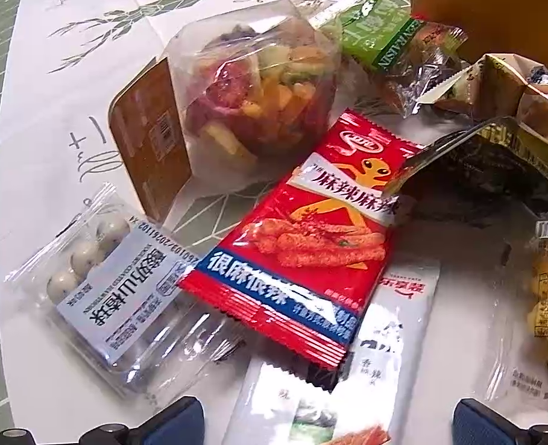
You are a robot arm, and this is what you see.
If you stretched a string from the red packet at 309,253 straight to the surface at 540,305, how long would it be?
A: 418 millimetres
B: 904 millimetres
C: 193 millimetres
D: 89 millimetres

D

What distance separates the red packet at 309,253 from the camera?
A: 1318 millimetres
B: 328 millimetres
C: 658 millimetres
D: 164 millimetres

D

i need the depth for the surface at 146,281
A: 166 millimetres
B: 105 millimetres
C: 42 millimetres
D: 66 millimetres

A

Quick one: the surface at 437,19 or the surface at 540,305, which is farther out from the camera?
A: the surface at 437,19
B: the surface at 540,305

A

